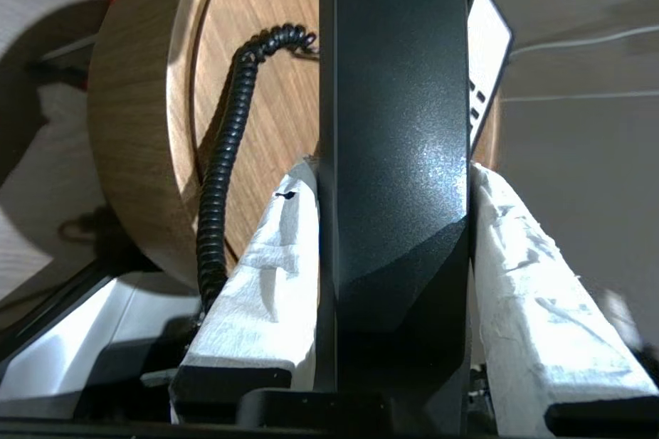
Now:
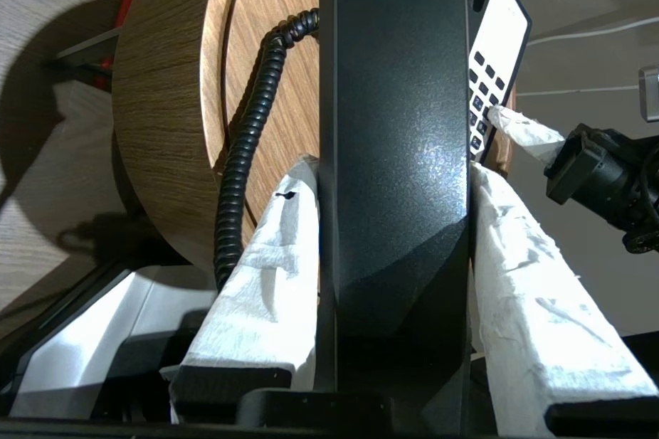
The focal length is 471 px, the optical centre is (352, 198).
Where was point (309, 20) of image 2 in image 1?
[280, 35]
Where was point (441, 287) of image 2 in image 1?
on the gripper
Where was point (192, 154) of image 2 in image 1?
[161, 171]
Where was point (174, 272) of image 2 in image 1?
[157, 278]
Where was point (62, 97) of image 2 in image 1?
[47, 100]
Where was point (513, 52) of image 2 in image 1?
[494, 65]
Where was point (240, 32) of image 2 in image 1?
[209, 48]
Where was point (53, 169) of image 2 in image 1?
[38, 172]
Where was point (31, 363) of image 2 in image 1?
[9, 371]
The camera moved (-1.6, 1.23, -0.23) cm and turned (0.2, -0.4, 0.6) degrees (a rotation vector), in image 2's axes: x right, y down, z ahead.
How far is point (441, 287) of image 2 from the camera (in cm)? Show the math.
Same point in image 1: it moves with the camera, so can't triangulate
Depth by eye ≈ 9.4 cm
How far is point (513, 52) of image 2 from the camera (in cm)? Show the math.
Same point in image 1: (494, 65)
Lens distortion: small
Without the rotation = (494, 65) rotated by (-0.2, 0.4, -0.6) degrees = (496, 65)
Parallax in x = 496 - 513 = -17 px
Pixels from centre = 496 - 352 = 144 px
Depth = (focal length × move right - pixels from centre × move ahead) / parallax = (471 × (-1.6) - 144 × (-0.23)) / (-17) = (-753.6 - (-33.12)) / (-17) = -720.48 / (-17) = 42.4 cm
